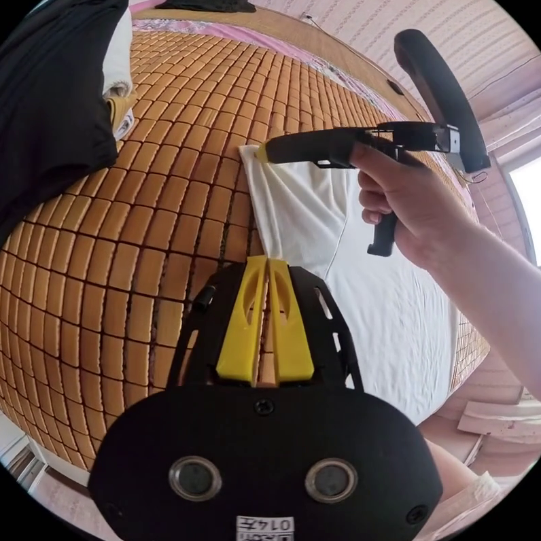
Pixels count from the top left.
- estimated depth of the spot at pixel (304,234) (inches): 8
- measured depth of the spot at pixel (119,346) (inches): 5
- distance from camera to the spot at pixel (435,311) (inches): 12
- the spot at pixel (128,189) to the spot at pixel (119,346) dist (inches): 5
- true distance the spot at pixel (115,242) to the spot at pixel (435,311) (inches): 20
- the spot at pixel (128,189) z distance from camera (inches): 5
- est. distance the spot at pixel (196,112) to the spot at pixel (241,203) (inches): 5
